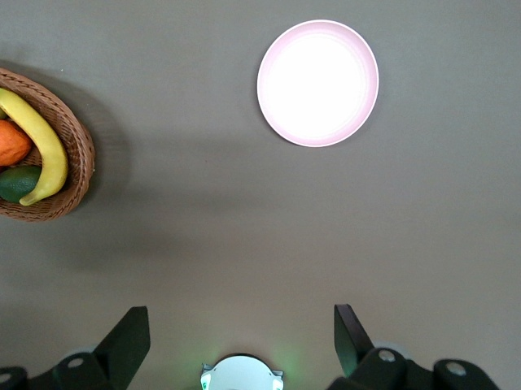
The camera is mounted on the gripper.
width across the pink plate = 195 mm.
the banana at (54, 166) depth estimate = 520 mm.
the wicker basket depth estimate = 497 mm.
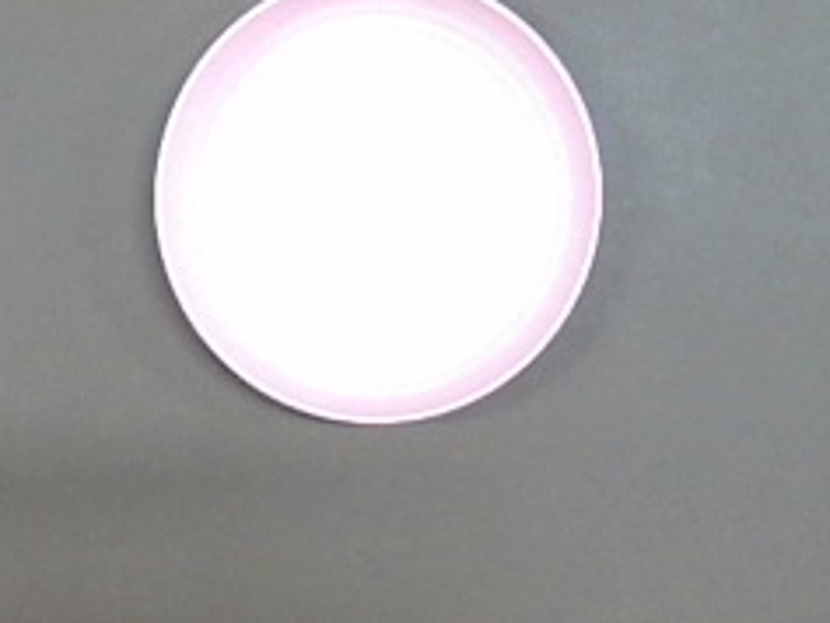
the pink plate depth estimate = 607 mm.
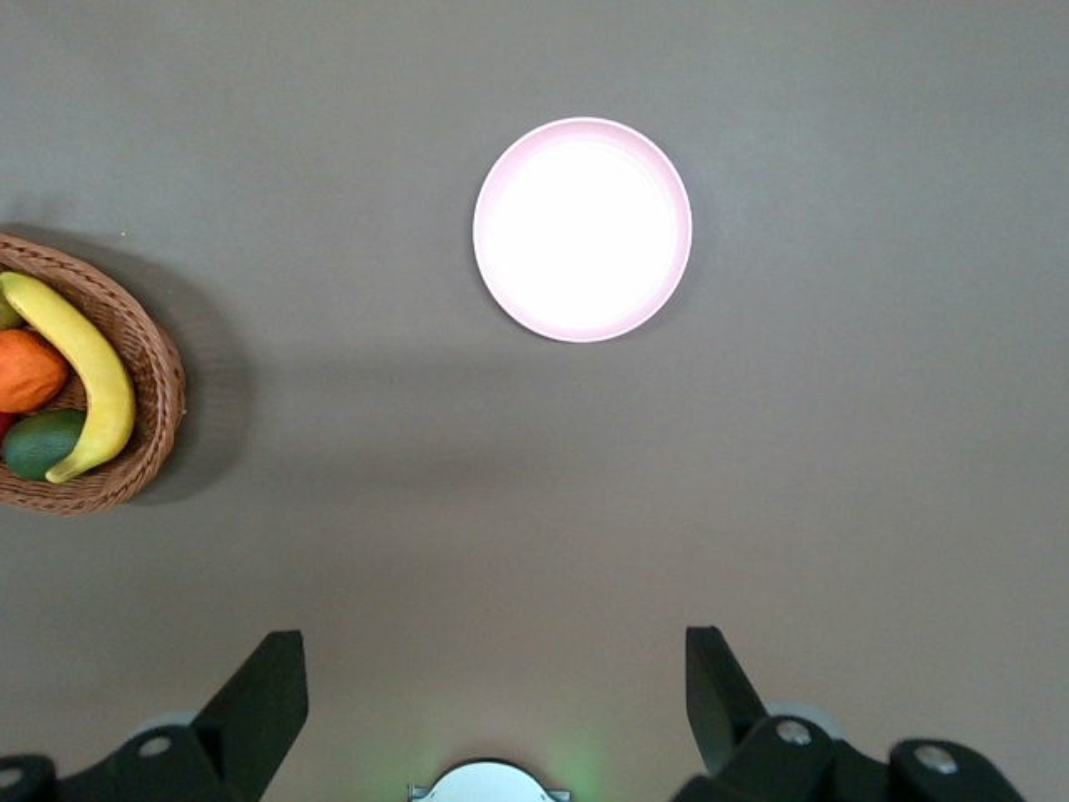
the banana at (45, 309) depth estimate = 569 mm.
